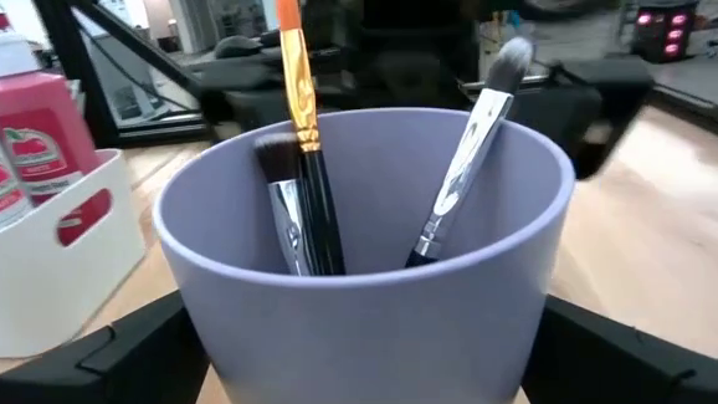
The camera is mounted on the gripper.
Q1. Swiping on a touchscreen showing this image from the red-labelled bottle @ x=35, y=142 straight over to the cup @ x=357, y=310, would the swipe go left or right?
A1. Right

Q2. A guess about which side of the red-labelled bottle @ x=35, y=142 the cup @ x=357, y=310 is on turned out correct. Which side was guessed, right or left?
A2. Right

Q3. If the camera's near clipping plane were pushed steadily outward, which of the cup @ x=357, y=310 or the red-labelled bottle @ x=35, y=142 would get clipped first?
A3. The cup

